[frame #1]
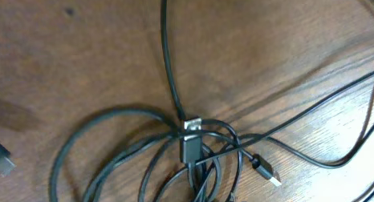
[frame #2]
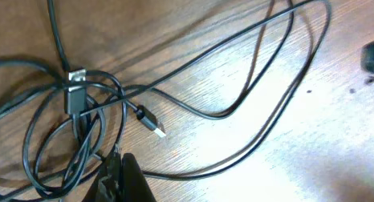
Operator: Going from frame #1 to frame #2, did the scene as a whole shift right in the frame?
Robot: No.
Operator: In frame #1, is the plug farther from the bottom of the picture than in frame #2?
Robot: No.
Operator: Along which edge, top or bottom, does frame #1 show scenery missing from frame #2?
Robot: Top.
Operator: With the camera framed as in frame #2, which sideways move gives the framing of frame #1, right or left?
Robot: Left.
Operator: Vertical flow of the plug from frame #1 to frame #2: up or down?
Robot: Up.
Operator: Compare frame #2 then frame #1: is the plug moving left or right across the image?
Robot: Right.
